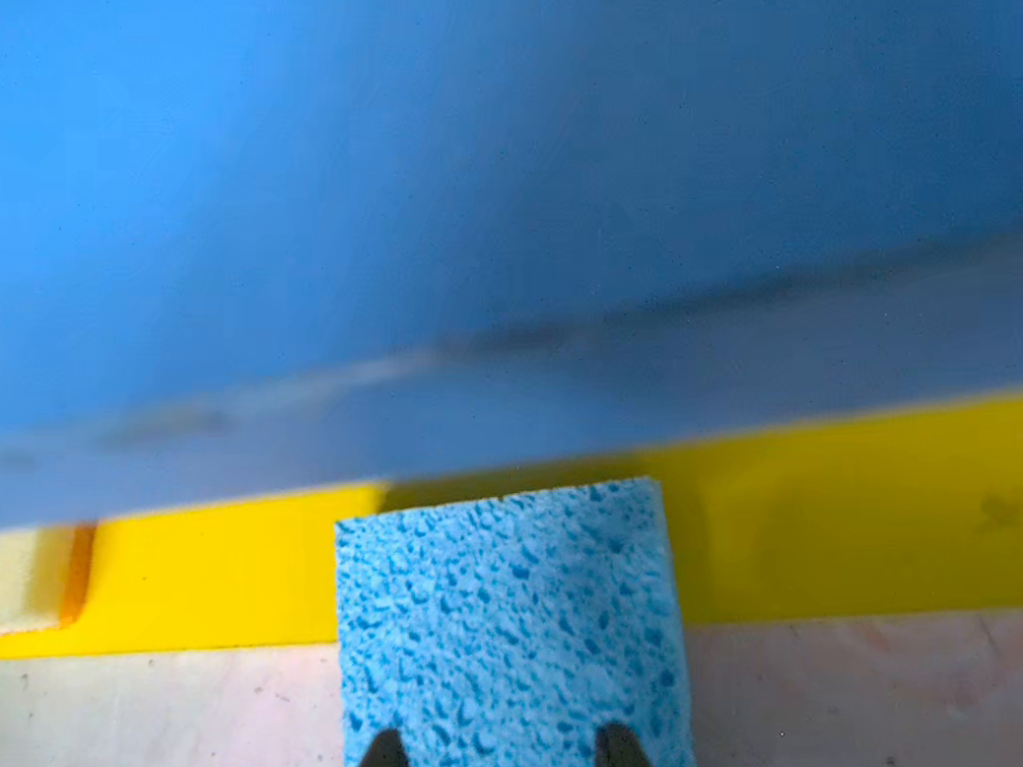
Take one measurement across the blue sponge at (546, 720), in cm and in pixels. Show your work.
Physical size ≈ 6.6 cm
Endpoints: (346, 747), (688, 701)
Apparent size = √((688 - 346)² + (747 - 701)²) = 345 px
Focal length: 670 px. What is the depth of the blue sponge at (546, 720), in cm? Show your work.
Depth = focal length × physical size / apparent size = 670 × 6.6 / 345 = 12.8 cm
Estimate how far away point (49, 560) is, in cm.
18.8
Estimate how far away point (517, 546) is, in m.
0.132
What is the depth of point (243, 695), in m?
0.185
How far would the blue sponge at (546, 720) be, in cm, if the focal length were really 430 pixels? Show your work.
Depth = focal length × physical size / apparent size = 430 × 6.6 / 345 = 8.2 cm
